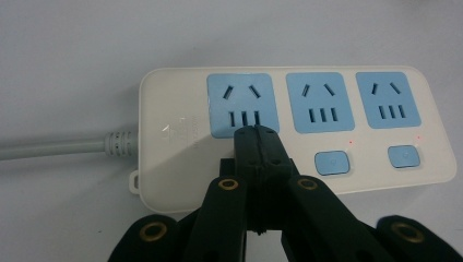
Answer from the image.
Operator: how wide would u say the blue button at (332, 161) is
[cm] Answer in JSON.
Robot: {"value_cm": 1.1}
